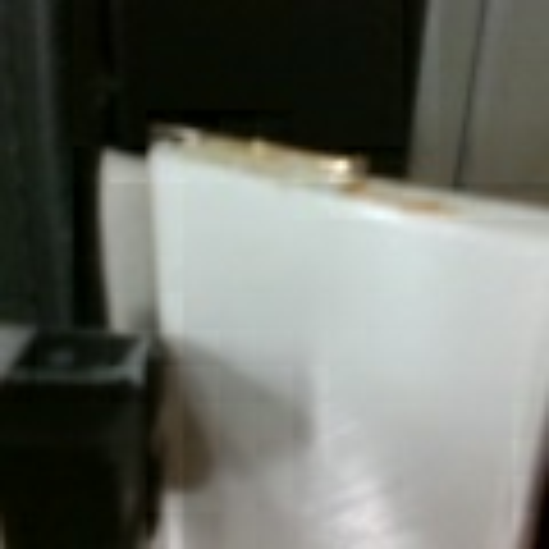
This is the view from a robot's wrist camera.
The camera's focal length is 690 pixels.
Q1. If I'm looking through this camera, how far away is the spot at pixel column 171, row 57? Reply in plain English.
A1. From where the picture was taken, the spot at pixel column 171, row 57 is about 6.2 cm away.

Q2. If I'm looking through this camera, how far away is the spot at pixel column 20, row 299? Reply in plain English.
A2. From where the picture was taken, the spot at pixel column 20, row 299 is about 7.0 cm away.

Q3. If I'm looking through this camera, how far away is the spot at pixel column 382, row 432? Reply in plain English.
A3. From where the picture was taken, the spot at pixel column 382, row 432 is about 4.5 cm away.

